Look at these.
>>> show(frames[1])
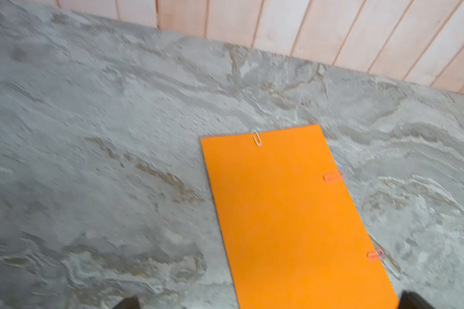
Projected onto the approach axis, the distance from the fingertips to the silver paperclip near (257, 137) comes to 9 inches.
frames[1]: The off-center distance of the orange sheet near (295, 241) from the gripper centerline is 1 inch to the right.
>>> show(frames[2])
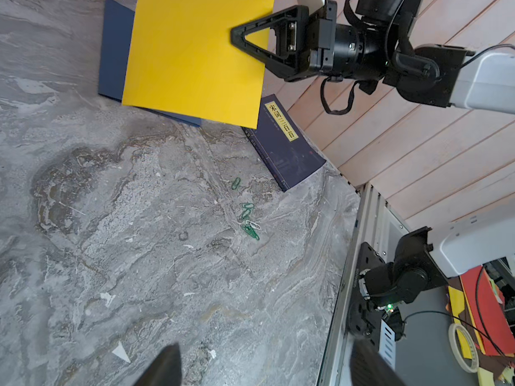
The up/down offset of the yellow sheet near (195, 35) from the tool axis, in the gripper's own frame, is 4 inches up.
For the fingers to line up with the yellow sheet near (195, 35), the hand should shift 3 inches to the left.
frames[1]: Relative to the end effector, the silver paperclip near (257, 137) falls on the left.
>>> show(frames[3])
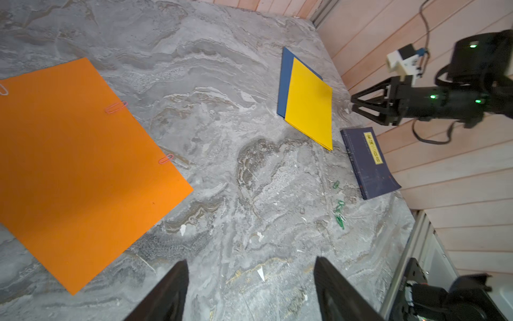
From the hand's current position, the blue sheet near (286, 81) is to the right.
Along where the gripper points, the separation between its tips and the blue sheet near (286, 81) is 16 inches.
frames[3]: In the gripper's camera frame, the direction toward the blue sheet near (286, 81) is up.
